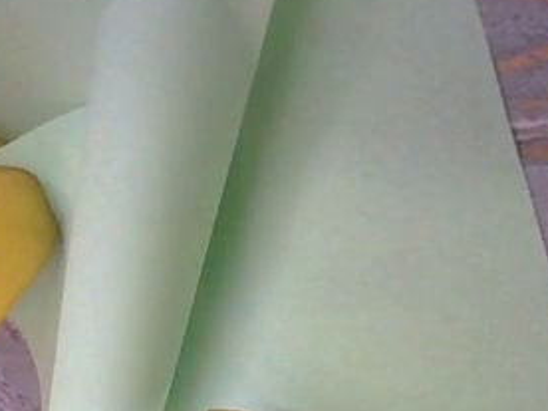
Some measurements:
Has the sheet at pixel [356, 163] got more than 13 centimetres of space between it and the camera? No
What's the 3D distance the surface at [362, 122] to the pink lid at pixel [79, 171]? No pink lid in this image
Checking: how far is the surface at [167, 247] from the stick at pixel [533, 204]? No stick visible
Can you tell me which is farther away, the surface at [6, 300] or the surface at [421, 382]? The surface at [6, 300]
